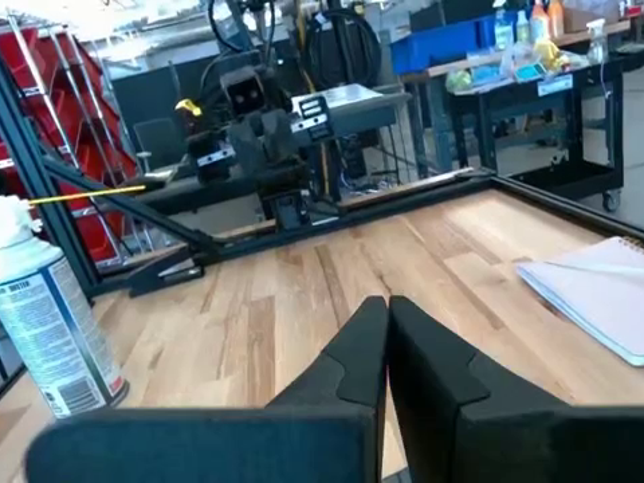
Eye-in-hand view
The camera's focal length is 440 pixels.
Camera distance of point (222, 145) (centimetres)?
Somewhere near 54.0 centimetres.
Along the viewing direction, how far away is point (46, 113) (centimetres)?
It's about 223.8 centimetres away.
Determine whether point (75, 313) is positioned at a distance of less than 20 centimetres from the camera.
no
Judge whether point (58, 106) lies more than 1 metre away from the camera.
yes
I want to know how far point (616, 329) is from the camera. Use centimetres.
I'd estimate 33.6 centimetres.
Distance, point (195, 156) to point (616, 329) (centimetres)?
It comes to 47.5 centimetres.
